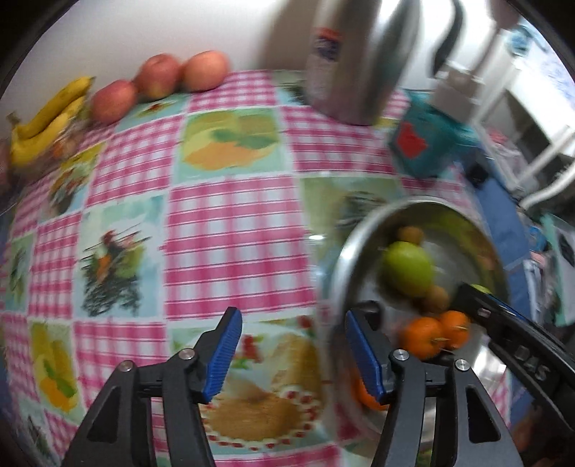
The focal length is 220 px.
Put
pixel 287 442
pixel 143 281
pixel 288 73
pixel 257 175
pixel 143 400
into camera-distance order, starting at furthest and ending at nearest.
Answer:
pixel 288 73
pixel 257 175
pixel 143 281
pixel 287 442
pixel 143 400

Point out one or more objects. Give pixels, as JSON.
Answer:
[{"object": "bowl", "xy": [344, 253]}]

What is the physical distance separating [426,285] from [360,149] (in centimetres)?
16.7

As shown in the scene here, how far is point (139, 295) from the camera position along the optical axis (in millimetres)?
153

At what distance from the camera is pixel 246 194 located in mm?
192

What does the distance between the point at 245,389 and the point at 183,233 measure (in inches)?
5.41

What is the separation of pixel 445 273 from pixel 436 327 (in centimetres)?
7.8

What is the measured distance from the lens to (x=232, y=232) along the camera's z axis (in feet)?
0.587

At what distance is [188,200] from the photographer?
0.604ft

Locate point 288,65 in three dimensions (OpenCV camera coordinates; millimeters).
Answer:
(-6, -323, 280)

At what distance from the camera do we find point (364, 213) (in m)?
0.201

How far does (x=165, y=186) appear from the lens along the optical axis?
0.186 metres

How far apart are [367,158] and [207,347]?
0.785ft

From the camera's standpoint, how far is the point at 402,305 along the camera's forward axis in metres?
0.176

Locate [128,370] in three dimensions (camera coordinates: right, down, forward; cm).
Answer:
(-6.2, 4.5, 5.9)

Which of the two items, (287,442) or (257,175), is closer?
(287,442)

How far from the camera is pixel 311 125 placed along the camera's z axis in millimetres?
233

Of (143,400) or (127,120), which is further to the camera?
(127,120)
